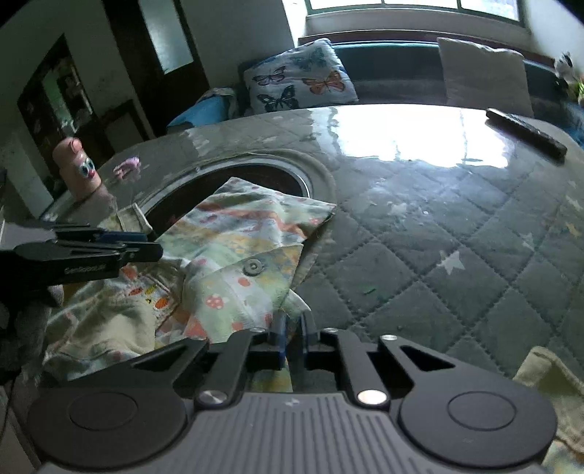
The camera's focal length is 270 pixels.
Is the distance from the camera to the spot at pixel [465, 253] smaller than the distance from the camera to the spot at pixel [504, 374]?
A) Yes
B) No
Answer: B
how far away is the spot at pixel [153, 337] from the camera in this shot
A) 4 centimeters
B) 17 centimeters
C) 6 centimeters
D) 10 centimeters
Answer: B
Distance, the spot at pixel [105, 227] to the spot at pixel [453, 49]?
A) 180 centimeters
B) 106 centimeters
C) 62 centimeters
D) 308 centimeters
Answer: A
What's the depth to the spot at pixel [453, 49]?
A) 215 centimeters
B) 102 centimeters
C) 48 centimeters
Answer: B
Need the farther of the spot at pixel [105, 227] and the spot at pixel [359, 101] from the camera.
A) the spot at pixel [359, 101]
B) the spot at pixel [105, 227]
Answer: A
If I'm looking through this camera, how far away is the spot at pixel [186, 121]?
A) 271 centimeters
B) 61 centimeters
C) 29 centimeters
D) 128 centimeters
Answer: D
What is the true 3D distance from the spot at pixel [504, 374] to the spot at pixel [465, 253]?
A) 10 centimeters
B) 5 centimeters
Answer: A
